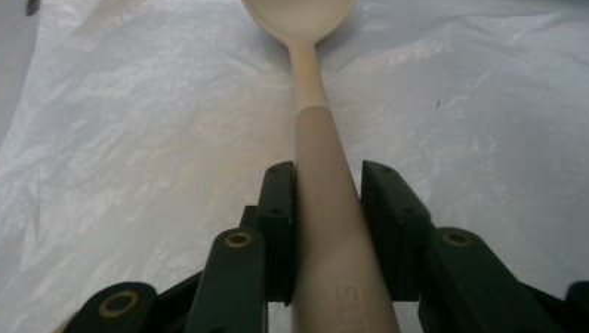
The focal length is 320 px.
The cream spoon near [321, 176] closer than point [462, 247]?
Nope.
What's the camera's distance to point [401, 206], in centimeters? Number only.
7.6
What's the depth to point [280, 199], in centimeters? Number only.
8.3
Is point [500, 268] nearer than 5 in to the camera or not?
Yep.
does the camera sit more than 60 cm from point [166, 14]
Nope.
